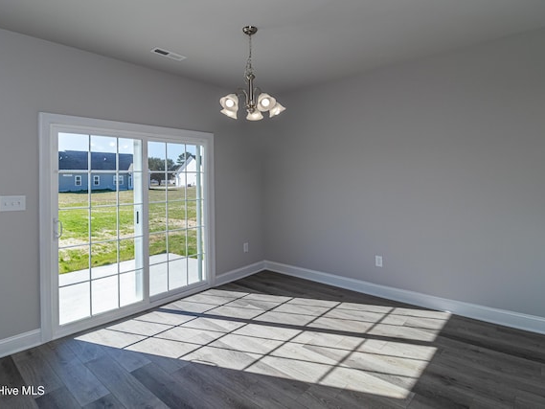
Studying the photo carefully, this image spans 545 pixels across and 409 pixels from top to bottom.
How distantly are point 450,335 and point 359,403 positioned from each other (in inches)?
56.3

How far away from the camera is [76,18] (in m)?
2.55

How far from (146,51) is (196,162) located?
1.51 meters

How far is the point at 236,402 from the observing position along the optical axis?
6.96 feet

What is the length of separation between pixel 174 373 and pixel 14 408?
3.37 feet

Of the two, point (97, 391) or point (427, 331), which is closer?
point (97, 391)

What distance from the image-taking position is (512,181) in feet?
10.4

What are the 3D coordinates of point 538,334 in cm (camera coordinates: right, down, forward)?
(250, 122, 302)

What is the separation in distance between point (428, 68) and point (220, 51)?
2.31 m

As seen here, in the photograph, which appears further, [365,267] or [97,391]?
[365,267]

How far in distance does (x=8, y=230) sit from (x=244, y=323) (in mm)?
2352

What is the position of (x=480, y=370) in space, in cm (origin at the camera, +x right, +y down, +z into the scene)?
(161, 128, 248)

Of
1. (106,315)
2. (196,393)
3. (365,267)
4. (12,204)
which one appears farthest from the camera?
(365,267)

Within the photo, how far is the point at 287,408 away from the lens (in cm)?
206

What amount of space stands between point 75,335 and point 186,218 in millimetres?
1778

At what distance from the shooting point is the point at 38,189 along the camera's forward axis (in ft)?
9.44

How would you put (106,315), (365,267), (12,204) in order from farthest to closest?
(365,267), (106,315), (12,204)

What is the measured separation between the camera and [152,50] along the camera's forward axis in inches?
125

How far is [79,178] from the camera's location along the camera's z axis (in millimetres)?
3160

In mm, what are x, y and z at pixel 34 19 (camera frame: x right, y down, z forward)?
(-1954, -1520, 2547)

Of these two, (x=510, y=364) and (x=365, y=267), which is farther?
(x=365, y=267)

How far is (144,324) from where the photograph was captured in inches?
130

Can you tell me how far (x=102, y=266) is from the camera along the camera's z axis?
11.0 ft
